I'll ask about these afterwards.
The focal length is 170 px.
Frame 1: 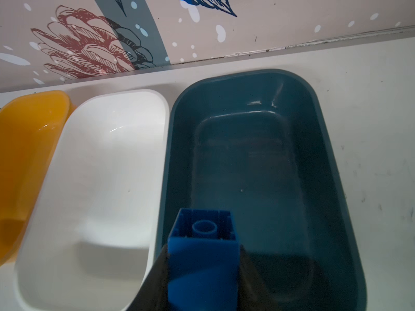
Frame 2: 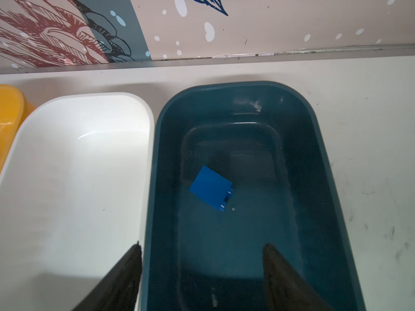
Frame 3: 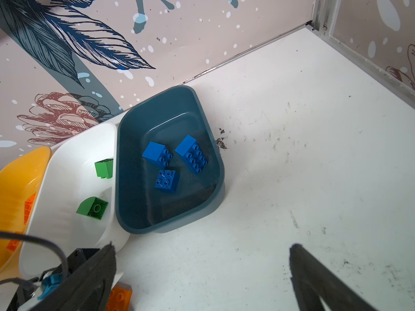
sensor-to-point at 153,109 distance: 362 mm
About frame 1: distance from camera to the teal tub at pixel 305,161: 206 mm
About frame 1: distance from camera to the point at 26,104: 302 mm
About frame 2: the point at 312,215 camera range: 178 mm
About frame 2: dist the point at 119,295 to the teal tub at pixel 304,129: 195 mm
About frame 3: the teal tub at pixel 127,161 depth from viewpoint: 308 mm
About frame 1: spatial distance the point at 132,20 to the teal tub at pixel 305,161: 354 mm
